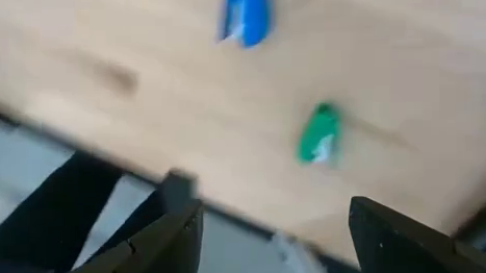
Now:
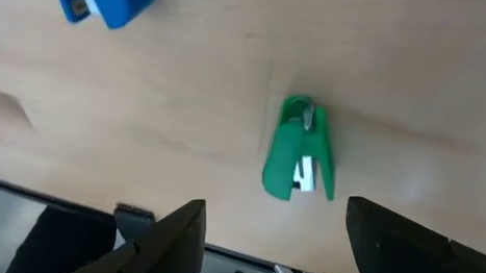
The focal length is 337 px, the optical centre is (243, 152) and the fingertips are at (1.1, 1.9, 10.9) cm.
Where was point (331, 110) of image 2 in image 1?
[344, 115]
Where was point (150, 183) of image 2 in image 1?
[205, 151]
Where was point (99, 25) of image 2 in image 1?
[232, 44]
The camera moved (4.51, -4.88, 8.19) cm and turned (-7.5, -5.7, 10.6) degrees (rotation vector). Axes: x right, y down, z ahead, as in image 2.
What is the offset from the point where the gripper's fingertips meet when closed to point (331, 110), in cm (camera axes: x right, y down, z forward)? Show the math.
Match in image 1: (344, 115)
Lens distortion: small
Without the rotation = (344, 115) rotated by (7.5, 5.7, -10.6) degrees = (372, 45)
Disparity in y = 45 - 110 = -65 px
Pixels from centre = 45 - 152 = -107 px
Depth = (focal length * move down - pixels from centre * move ahead) / disparity = (337 * (-4.88) - (-107) * 8.19) / (-65) = (-1644.56 - (-876.33)) / (-65) = -768.23 / (-65) = 11.8 cm
Right of the camera = (x - centre x) * depth / focal length = (331 - 243) * 11.8 / 337 = 3.1 cm
Down from the camera = (y - centre y) * depth / focal length = (110 - 152) * 11.8 / 337 = -1.5 cm
Offset = (right, down, depth) - fingertips = (3.1, -1.5, 11.8) - (1.1, 1.9, 10.9) = (2.0, -3.4, 0.9) cm
Would closing now pinch that exact spot? no
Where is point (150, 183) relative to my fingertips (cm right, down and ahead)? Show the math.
Match in image 1: (205, 151)
Lens distortion: small
Without the rotation = (205, 151) rotated by (7.5, 5.7, -10.6) degrees = (235, 111)
Disparity in x = 235 - 150 = 85 px
Pixels from centre = 235 - 243 = -8 px
Depth = (focal length * move right - pixels from centre * move ahead) / disparity = (337 * 4.51 - (-8) * 8.19) / 85 = (1519.87 - (-65.52)) / 85 = 1585.39 / 85 = 18.7 cm
Right of the camera = (x - centre x) * depth / focal length = (150 - 243) * 18.7 / 337 = -5.2 cm
Down from the camera = (y - centre y) * depth / focal length = (183 - 152) * 18.7 / 337 = 1.7 cm
Offset = (right, down, depth) - fingertips = (-5.2, 1.7, 18.7) - (1.1, 1.9, 10.9) = (-6.3, -0.2, 7.8) cm
Would closing now pinch that exact spot? no
